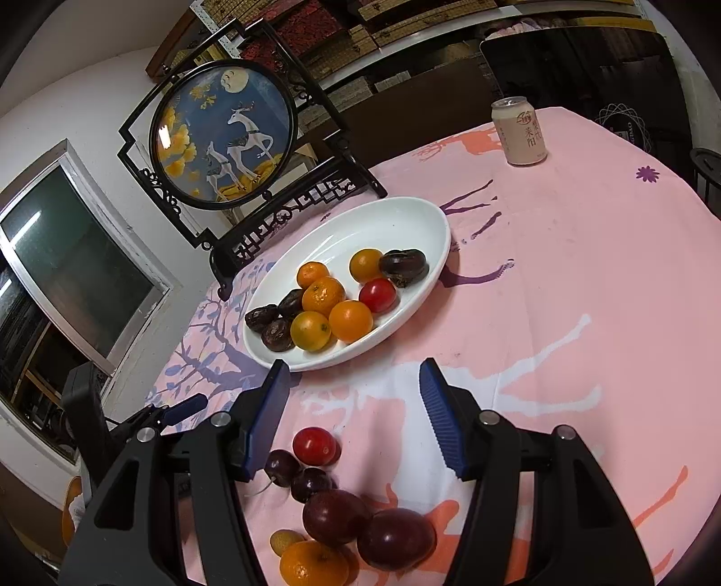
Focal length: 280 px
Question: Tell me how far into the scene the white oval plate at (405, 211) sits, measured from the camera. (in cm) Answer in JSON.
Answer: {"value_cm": 33.0}

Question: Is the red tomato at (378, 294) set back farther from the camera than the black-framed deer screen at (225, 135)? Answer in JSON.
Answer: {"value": false}

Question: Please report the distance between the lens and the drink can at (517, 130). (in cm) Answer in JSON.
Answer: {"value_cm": 26.5}

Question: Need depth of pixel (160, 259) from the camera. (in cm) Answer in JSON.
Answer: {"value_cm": 116.4}

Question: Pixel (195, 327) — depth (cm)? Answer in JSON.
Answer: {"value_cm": 52.6}

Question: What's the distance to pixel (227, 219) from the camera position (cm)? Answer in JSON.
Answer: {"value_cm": 152.7}

